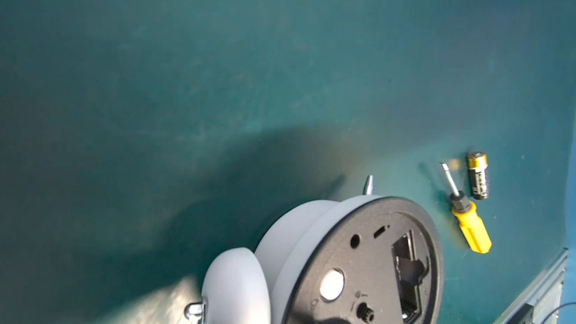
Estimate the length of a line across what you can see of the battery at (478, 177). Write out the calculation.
True size ≈ 5.1 cm
Edges: (475, 151), (482, 199)
Size in pixels = √((482 − 475)² + (199 − 151)²) = 49 px
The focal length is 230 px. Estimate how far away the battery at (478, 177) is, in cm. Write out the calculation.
Distance from the camera = focal length × true size ÷ size in pixels = 230 × 5.1 ÷ 49 = 23.9 cm
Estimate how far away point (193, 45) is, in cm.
10.6
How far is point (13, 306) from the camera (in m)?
0.090
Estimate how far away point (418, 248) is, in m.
0.126
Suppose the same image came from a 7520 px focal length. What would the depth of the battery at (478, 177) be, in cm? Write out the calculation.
Distance from the camera = focal length × true size ÷ size in pixels = 7520 × 5.1 ÷ 49 = 782.7 cm
